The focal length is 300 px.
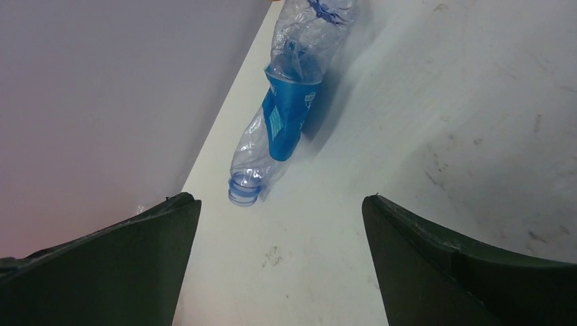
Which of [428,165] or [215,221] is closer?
[428,165]

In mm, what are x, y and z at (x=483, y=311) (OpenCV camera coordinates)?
(41, 31, 61)

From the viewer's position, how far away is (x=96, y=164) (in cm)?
39.7

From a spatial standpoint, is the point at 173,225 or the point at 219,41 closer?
the point at 173,225

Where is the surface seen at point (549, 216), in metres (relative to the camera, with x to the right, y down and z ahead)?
(0.113, 0.023, 0.125)

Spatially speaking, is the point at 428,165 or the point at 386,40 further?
the point at 386,40

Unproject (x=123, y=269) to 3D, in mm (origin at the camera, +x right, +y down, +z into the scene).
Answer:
(-45, 30, 81)

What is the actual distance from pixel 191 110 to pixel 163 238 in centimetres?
30.4

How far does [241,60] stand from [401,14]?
0.691 feet

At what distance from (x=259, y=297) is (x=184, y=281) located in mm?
229

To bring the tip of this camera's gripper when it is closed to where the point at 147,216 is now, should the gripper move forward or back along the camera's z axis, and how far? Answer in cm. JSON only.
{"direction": "back", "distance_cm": 4.4}

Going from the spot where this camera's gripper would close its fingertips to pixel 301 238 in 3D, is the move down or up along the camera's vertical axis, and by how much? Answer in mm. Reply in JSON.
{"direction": "down", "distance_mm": 47}

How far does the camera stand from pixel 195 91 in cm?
36.2

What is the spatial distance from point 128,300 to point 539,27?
0.19 m

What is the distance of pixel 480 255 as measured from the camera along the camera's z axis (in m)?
0.07

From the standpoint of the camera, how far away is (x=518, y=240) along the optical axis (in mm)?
133

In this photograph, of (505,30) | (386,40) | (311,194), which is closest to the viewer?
(505,30)

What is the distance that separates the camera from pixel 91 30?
0.27 meters

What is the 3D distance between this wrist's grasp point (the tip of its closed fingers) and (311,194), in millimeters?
99

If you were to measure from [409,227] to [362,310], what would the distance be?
13.0 centimetres

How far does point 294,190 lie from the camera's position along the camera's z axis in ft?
0.86

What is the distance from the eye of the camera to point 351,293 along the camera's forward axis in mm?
208

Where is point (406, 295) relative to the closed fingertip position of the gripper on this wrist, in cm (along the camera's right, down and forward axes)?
(4.4, 2.7, -5.0)

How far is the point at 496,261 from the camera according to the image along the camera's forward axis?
0.06 m

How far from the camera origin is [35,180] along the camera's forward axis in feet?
1.24

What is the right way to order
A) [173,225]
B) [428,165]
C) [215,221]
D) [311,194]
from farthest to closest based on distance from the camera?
1. [215,221]
2. [311,194]
3. [428,165]
4. [173,225]

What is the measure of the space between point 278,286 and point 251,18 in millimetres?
274
